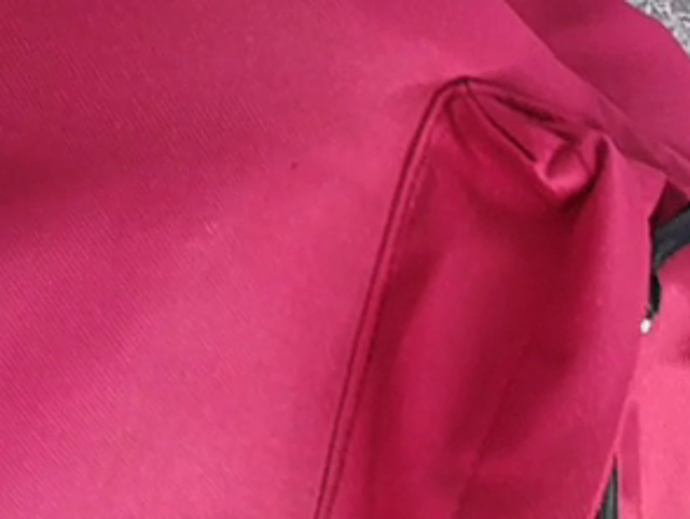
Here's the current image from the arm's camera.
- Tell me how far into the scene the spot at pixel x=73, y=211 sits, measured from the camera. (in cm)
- about 15.6cm
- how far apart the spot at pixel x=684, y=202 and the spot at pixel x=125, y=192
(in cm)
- about 13.5cm
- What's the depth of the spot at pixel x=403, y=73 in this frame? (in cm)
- about 17.7cm
